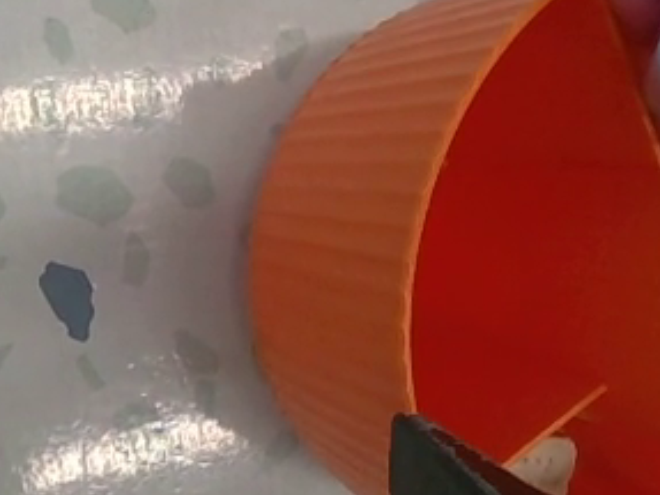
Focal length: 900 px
Compute the depth of pixel (10, 187) in camera coordinates. 21.8 cm
How far off is pixel (486, 275) from whoever took this picture? 21.0 cm
Is pixel (490, 376) nearer to the camera than pixel (642, 302), or the other way round? pixel (642, 302)
Which sits further from the lens, pixel (83, 127) or pixel (373, 300)? pixel (83, 127)
Camera-to-pixel (169, 438) range? 23.9 cm
